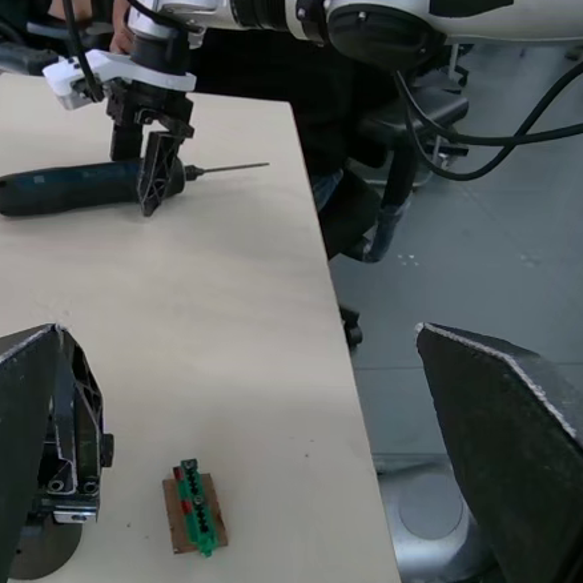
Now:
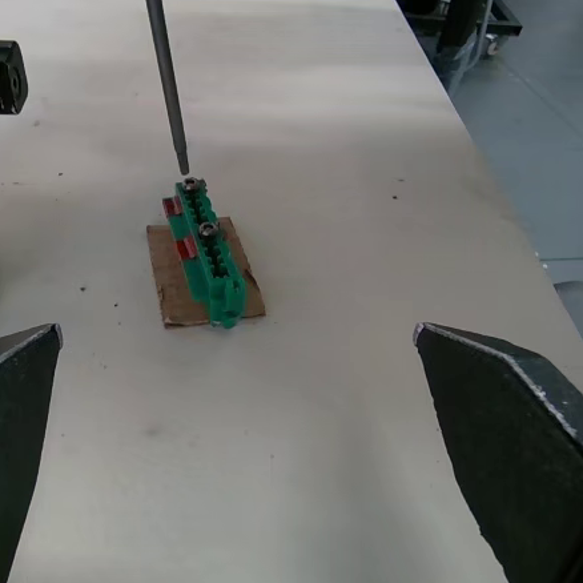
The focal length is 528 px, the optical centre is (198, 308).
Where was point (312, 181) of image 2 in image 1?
[259, 442]
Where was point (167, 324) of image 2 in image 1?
[175, 551]
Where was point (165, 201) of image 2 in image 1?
[174, 469]
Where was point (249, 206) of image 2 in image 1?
[222, 463]
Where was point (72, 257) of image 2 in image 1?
[121, 501]
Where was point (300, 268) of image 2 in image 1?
[248, 511]
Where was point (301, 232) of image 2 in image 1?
[251, 484]
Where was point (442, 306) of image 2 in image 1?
[324, 540]
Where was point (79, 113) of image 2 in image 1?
[117, 378]
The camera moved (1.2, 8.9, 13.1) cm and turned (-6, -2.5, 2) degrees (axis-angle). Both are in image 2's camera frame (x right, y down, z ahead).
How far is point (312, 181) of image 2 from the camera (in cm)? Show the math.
In image 1: (259, 442)
Lens distortion: small
Corrected for the turn = (259, 442) rotated by (6, 2.5, -2) degrees = (285, 383)
Shift in y = 383 - 181 = 202 px
Pixels from centre = 383 - 308 = 75 px
Depth = (focal length * move down - pixels from centre * move ahead) / shift = (528 * 8.9 - 75 * 13.1) / 202 = (4699.2 - 982.5) / 202 = 3716.7 / 202 = 18.4 cm
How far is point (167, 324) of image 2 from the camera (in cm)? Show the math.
In image 1: (175, 551)
Lens distortion: small
Corrected for the turn = (175, 551) rotated by (6, 2.5, -2) degrees = (206, 487)
Shift in y = 487 - 324 = 163 px
Pixels from centre = 487 - 308 = 179 px
Depth = (focal length * move down - pixels from centre * move ahead) / shift = (528 * 8.9 - 179 * 13.1) / 163 = (4699.2 - 2344.9) / 163 = 2354.3 / 163 = 14.4 cm
